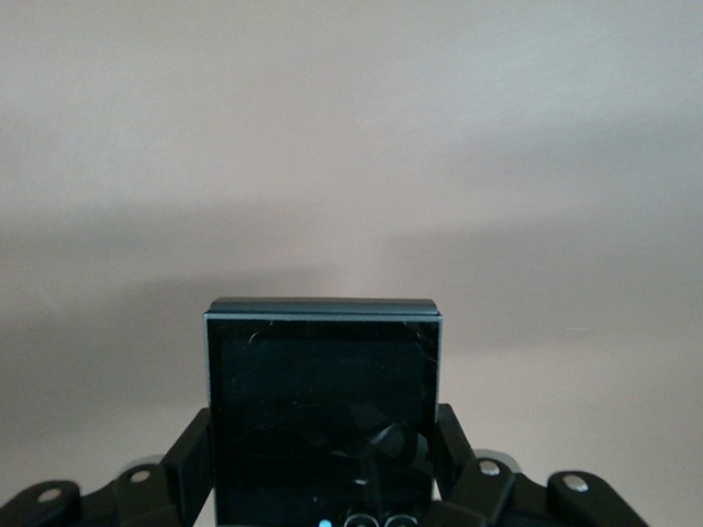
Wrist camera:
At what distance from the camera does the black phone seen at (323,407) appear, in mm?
137 mm
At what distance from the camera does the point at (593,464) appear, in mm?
326 mm
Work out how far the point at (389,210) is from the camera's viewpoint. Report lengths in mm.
270 mm
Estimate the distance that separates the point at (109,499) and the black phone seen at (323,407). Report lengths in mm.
62 mm
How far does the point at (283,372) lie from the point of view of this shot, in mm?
134 mm
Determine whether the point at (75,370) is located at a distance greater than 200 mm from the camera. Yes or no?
Yes
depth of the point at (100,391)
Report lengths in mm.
294 mm
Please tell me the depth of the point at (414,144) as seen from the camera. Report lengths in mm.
261 mm
